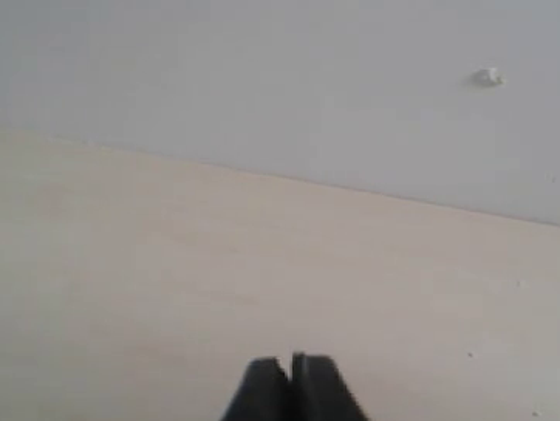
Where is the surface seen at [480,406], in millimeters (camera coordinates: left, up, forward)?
(-120, -117, 458)

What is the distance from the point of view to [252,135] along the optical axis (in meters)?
0.68

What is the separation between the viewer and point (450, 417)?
17.53 inches

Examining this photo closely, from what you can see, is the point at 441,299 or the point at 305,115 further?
the point at 305,115

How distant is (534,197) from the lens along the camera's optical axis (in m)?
0.69

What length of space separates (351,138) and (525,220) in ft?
0.59

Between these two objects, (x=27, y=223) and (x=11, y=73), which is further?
(x=11, y=73)

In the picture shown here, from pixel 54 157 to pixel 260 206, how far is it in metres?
0.19

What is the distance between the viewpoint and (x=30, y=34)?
640 millimetres

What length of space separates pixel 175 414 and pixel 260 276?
0.505 feet

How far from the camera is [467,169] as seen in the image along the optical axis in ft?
2.23

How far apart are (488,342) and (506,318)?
0.04 m

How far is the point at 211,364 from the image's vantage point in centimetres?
45.3

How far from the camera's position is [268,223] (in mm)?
618

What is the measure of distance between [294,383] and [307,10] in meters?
0.54

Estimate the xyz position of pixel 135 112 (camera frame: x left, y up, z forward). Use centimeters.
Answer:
(12.8, 8.7, 67.2)

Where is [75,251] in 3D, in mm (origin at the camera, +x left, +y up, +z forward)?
(144, -29, 537)

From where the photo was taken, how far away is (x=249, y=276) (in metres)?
0.55

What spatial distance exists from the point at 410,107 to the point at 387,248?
12.7 centimetres

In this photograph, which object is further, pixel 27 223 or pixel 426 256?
pixel 426 256

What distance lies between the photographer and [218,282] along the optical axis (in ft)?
1.74

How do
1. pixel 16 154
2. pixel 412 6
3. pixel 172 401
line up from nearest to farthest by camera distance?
pixel 172 401 → pixel 412 6 → pixel 16 154

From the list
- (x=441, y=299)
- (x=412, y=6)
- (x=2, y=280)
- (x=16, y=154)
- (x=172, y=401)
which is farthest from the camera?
(x=16, y=154)
